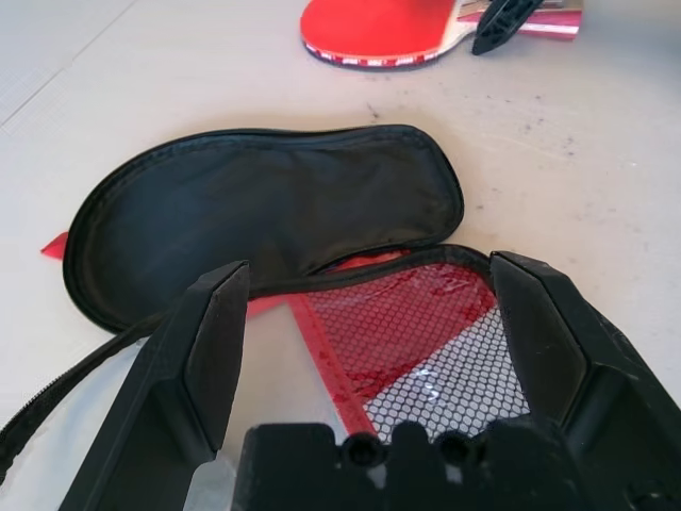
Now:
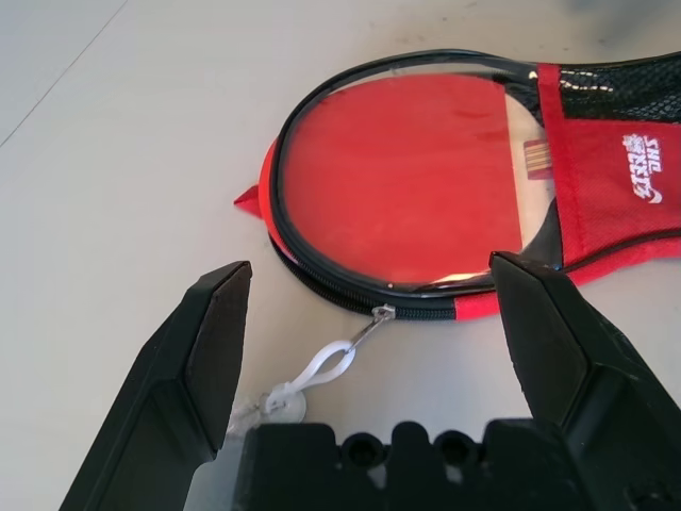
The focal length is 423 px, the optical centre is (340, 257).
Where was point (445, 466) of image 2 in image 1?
on the gripper
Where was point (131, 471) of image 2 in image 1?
on the gripper
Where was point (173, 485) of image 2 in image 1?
on the gripper
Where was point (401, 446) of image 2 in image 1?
on the gripper
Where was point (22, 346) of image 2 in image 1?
out of view
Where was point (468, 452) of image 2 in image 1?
on the gripper
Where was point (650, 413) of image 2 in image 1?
on the gripper
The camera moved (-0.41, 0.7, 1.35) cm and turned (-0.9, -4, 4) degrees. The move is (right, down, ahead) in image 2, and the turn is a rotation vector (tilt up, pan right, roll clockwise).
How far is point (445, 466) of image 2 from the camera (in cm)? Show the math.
Match in image 1: it moves with the camera, so can't triangulate
Depth by eye: about 5.9 cm
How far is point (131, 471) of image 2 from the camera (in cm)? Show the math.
Match in image 1: it moves with the camera, so can't triangulate
Depth by eye: about 6.7 cm
